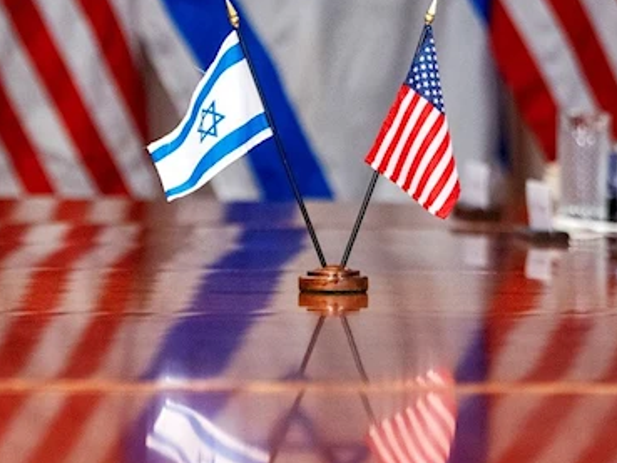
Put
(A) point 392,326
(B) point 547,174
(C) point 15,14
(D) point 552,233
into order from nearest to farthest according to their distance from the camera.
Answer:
(A) point 392,326
(D) point 552,233
(B) point 547,174
(C) point 15,14

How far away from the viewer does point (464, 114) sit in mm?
10110

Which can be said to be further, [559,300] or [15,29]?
[15,29]

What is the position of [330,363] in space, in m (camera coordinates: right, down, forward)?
(0.02, 0.13, 3.36)

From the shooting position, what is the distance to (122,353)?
3.49 m

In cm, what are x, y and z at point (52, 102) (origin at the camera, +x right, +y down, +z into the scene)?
(-73, -37, 995)

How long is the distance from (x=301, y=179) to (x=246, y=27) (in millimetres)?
490

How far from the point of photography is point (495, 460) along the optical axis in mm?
2550

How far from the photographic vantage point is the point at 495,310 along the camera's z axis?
4243 mm

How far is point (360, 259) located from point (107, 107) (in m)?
4.57

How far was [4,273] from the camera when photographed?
503cm

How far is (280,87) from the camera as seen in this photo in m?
9.91

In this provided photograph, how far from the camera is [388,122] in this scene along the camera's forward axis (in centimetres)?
450

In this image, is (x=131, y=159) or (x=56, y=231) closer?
(x=56, y=231)

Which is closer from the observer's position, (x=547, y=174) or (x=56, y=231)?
(x=56, y=231)

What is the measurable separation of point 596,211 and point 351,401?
3883 mm

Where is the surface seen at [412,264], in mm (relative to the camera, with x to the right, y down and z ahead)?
(159, 51, 5379)

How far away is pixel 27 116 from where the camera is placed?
996cm

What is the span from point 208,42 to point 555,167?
86.4 inches

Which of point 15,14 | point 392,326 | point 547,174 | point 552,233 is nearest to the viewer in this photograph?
point 392,326

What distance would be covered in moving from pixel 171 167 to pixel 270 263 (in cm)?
92

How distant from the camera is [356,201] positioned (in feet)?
30.3

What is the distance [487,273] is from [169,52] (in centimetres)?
481
